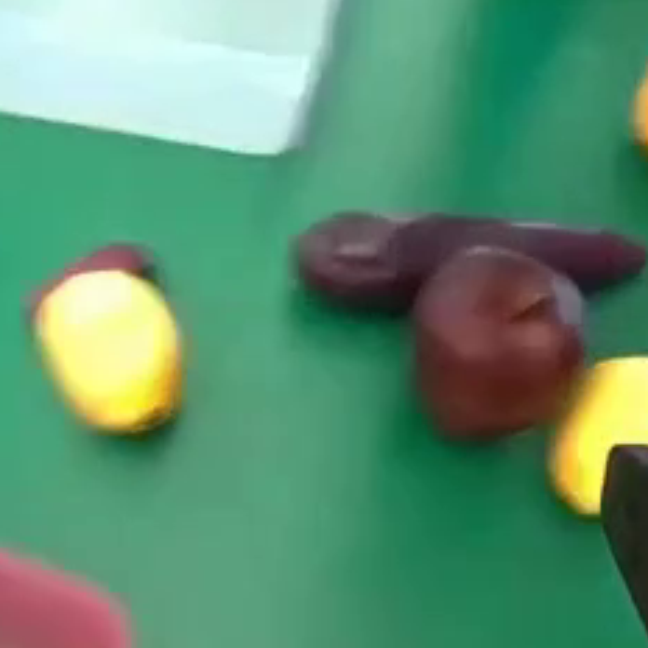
Which way should the red apple seen at (498, 308) slide to get farther from the centre of the photo, right or left?
right

Which half of the picture (left or right) would you mask so that the red apple seen at (498, 308) stays visible?
left

